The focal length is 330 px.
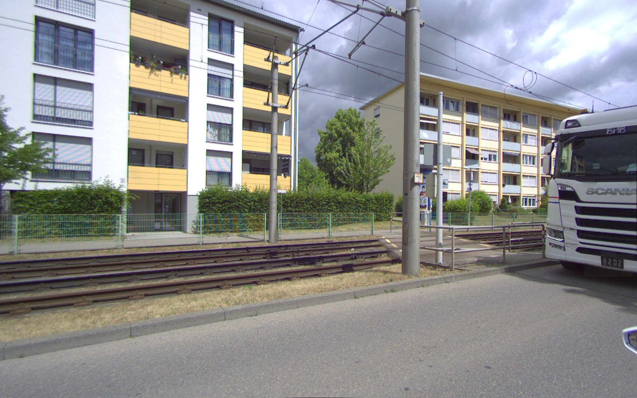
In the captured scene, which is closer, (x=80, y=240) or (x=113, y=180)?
(x=80, y=240)

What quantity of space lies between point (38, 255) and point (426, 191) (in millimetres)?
10663

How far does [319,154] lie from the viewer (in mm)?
53334

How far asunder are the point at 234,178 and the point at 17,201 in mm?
10332

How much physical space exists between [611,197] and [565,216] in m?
0.87

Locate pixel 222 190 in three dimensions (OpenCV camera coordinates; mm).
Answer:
(-5292, -538, 17572)

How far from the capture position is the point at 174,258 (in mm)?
8701

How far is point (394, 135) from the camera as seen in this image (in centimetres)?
3759

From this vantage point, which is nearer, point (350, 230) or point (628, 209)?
point (628, 209)

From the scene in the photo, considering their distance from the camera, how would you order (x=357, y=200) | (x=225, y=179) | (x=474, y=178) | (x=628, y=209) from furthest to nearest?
1. (x=474, y=178)
2. (x=357, y=200)
3. (x=225, y=179)
4. (x=628, y=209)

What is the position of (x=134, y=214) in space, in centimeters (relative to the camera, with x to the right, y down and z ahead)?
(-1133, 77, 1986)

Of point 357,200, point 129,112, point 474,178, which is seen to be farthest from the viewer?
point 474,178

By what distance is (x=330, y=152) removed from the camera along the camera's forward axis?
157ft

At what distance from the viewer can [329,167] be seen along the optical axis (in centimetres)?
4904

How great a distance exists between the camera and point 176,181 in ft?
63.1

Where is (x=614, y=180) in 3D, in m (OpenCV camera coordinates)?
(5.70, -0.39, 6.34)

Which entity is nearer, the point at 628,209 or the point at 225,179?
the point at 628,209

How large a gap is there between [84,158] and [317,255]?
14782 mm

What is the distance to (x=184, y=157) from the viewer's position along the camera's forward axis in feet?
65.4

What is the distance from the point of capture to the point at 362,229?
1818cm

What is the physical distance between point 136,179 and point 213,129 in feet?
17.6

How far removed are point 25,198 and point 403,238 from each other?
15463mm

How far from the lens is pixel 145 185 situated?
723 inches
